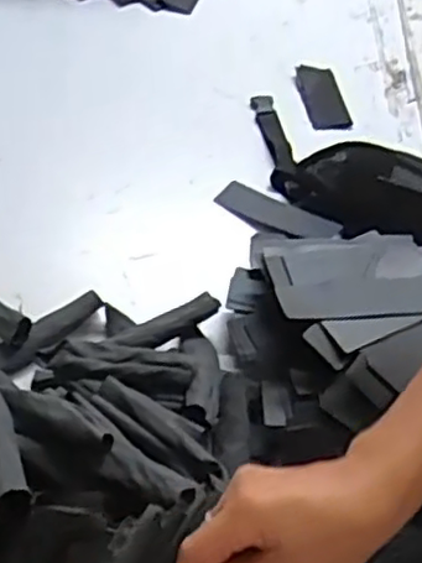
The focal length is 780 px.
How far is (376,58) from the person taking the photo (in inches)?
45.64

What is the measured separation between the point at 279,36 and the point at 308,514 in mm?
883

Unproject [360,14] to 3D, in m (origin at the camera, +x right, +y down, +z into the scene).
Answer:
(0.230, -0.413, 1.231)

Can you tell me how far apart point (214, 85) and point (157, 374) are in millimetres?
531

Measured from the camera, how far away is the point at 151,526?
0.526 meters

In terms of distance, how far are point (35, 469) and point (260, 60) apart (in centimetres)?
70.9

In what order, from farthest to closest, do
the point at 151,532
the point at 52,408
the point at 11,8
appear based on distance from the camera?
the point at 11,8 → the point at 52,408 → the point at 151,532

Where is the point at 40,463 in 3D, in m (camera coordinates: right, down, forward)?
(-0.144, 0.153, 0.647)

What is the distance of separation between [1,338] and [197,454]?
24.4cm

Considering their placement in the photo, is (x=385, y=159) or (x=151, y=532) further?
(x=385, y=159)

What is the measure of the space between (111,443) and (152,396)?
0.085 m

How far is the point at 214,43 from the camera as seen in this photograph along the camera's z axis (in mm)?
1166

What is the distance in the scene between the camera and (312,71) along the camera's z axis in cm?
112.9

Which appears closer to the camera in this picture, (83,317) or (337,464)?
(337,464)

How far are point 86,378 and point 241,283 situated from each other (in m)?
0.203

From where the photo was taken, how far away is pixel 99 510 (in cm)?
58.6

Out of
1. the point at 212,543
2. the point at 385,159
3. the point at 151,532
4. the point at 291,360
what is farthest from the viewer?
the point at 385,159

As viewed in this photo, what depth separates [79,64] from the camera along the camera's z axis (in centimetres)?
112.4

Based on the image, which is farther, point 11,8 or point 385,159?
point 11,8

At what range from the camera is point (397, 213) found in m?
0.881

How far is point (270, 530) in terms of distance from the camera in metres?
0.427

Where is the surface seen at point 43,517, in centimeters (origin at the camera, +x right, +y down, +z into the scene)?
(-12.7, 18.0, 58.4)

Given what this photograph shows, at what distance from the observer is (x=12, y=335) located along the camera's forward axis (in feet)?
2.517
